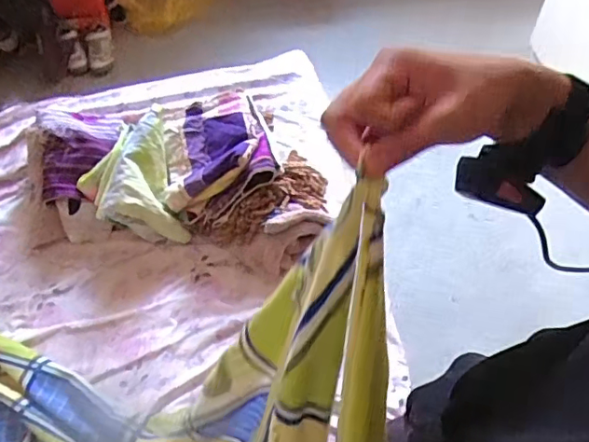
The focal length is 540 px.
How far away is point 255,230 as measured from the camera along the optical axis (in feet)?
3.17

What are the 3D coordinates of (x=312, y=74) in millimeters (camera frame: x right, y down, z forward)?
(40, -322, 1195)

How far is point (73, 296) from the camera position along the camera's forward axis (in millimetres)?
999

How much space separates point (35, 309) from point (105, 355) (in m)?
0.17

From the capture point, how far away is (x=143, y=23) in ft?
6.31

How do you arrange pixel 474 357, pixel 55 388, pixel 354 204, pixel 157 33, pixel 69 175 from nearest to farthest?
1. pixel 354 204
2. pixel 474 357
3. pixel 55 388
4. pixel 69 175
5. pixel 157 33

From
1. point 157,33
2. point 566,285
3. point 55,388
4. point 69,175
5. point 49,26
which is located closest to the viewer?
point 55,388

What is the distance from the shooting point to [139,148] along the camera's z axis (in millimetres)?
977

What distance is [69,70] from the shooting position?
180.6 cm

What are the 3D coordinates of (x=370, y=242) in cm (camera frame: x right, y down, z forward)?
(5.0, 1.4, 35.8)

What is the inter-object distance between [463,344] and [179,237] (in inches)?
30.85

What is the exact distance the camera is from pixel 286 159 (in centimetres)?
104.8

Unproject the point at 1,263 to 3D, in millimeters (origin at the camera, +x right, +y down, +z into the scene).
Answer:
(-558, 81, 1038)

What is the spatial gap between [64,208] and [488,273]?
968 millimetres

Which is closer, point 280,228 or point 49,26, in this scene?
point 280,228

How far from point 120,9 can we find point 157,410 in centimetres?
149.7

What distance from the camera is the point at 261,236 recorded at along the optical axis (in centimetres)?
96.4

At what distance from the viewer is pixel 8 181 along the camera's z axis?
3.678ft

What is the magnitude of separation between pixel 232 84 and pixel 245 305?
490 millimetres

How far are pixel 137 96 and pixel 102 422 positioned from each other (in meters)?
0.69

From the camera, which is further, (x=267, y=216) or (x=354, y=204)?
(x=267, y=216)

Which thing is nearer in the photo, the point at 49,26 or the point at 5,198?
the point at 5,198

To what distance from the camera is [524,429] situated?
356 mm
